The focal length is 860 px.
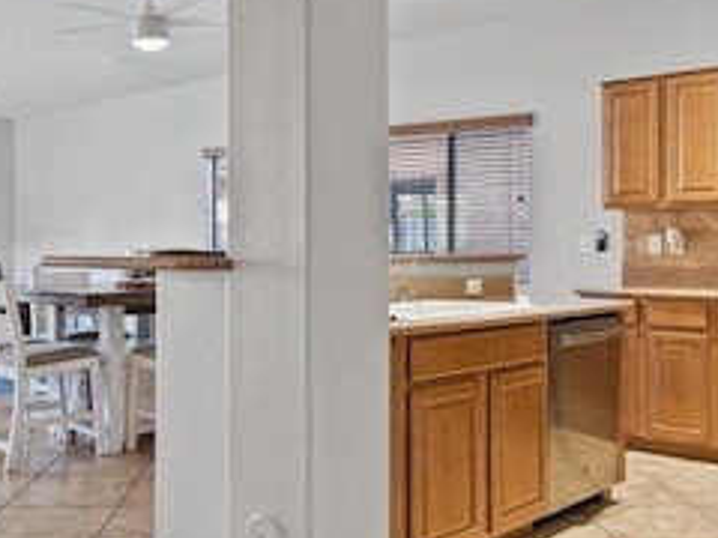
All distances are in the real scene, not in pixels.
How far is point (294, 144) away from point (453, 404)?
108cm

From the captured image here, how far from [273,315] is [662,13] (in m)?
3.78

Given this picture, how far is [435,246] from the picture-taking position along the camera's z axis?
20.1 ft

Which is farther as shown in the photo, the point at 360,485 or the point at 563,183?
the point at 563,183

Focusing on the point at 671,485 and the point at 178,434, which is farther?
the point at 671,485

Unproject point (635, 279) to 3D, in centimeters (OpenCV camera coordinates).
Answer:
(162, 5, 516)

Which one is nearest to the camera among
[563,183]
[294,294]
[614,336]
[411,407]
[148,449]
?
[294,294]

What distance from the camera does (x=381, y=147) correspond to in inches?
94.0

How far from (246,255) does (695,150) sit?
317 centimetres

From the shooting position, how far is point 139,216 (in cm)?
855

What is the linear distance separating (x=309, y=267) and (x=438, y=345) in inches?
28.4

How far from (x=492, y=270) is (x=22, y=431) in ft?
7.92

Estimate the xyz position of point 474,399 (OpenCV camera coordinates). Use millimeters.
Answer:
(376, 428, 2893)

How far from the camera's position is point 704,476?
4232mm

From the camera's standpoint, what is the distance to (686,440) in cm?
449

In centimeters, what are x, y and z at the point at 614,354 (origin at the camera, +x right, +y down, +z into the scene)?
(106, 35, 367)

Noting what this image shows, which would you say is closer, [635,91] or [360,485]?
[360,485]

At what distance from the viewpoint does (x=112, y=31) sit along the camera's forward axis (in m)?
5.99

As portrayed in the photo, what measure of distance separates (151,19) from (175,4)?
0.28 meters

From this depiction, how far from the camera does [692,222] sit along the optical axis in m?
4.99

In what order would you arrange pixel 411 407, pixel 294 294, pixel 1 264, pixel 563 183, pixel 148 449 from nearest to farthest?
pixel 294 294 < pixel 411 407 < pixel 148 449 < pixel 563 183 < pixel 1 264

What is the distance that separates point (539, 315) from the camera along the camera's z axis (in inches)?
124

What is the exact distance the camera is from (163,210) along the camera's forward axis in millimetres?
8301
